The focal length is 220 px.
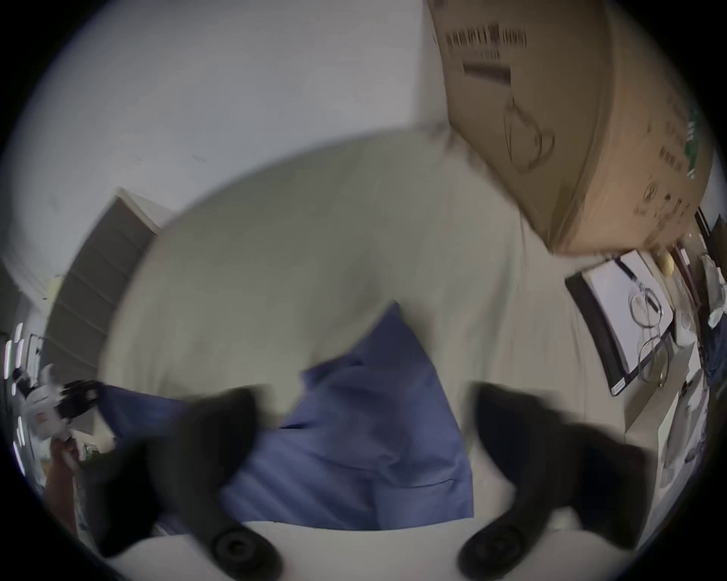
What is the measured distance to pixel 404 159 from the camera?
0.399m

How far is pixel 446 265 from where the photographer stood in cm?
24.6

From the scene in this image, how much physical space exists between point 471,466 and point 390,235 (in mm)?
286

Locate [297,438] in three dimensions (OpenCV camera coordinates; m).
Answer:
(-0.062, 0.139, 0.166)

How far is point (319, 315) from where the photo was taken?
0.247 m

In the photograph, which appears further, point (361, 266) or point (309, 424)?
point (361, 266)

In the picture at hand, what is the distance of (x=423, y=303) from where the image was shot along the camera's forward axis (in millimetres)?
227

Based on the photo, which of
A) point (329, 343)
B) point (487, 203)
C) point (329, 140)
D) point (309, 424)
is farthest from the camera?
point (329, 140)

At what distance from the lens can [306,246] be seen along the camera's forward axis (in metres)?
0.313

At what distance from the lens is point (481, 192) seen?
0.993 ft

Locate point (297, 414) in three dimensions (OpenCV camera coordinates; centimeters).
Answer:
(-6.4, 12.0, 18.0)

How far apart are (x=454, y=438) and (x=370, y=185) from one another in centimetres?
39.4

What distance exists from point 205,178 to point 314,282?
2.845 feet

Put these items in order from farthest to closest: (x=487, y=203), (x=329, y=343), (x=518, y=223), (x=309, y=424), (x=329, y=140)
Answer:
(x=329, y=140) → (x=487, y=203) → (x=518, y=223) → (x=329, y=343) → (x=309, y=424)

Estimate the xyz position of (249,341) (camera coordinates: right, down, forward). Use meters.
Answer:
(-0.147, 0.066, 0.248)

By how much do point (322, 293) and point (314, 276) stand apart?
3.1 centimetres

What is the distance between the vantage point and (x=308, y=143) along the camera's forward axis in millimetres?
596

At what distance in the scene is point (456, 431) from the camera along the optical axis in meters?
0.154

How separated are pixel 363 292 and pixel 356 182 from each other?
0.814 ft

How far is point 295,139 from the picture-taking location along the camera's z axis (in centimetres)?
60.3

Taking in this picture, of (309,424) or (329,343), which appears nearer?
(309,424)

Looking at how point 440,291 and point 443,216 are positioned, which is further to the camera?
point 443,216

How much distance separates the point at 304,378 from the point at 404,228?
23.0 cm
